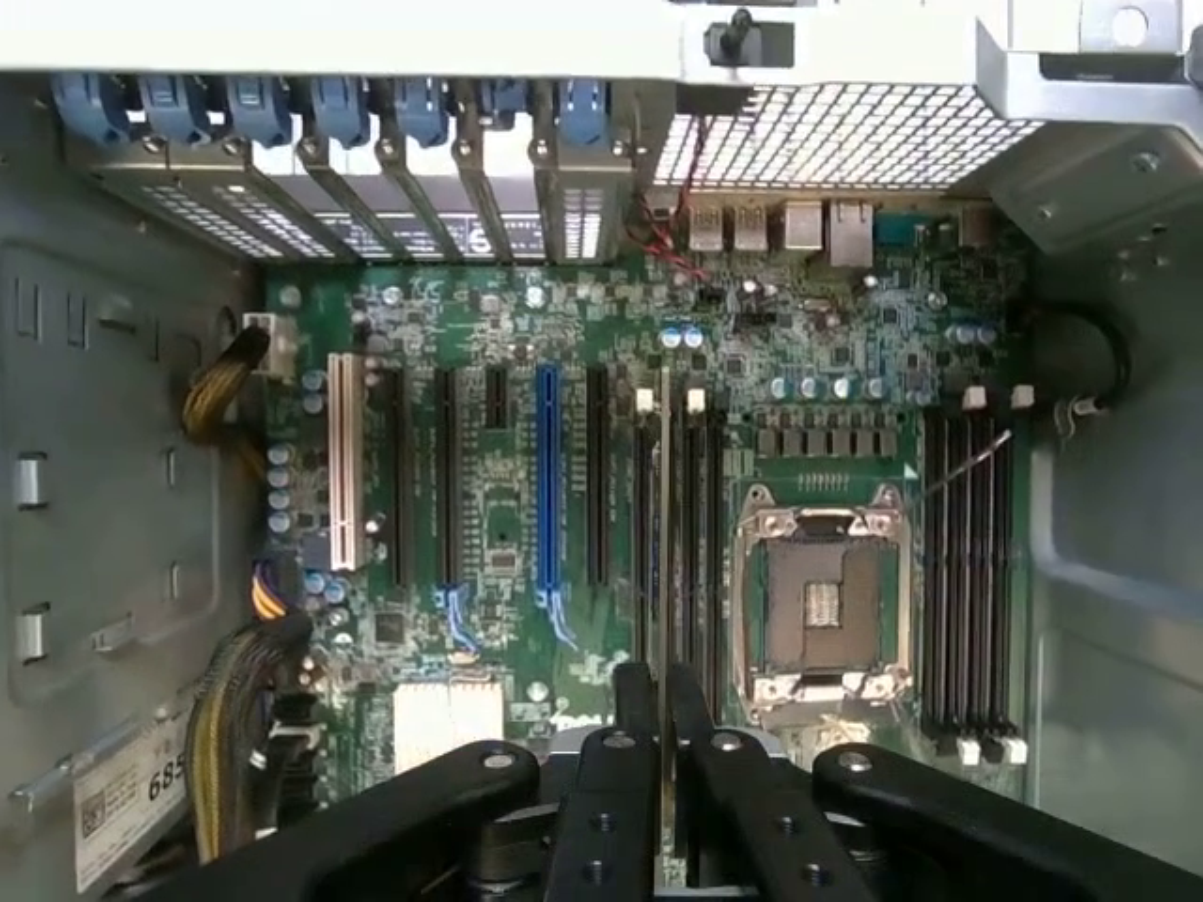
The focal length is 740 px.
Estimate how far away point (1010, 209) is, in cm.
25.9
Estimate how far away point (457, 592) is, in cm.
29.5
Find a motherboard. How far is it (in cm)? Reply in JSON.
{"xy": [546, 478], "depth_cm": 29.8}
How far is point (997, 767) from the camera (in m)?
0.315
